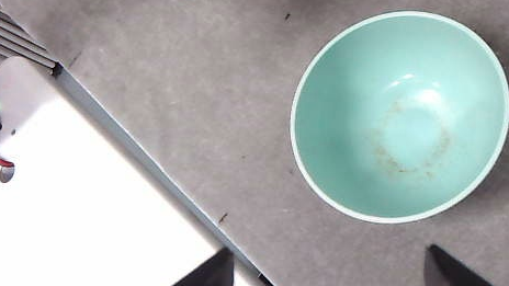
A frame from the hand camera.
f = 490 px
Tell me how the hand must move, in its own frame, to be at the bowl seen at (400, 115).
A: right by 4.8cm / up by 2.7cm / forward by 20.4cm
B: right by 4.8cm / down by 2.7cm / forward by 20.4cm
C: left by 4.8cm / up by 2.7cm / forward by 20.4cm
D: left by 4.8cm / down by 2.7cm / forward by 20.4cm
B
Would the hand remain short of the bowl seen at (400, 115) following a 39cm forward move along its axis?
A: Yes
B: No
B
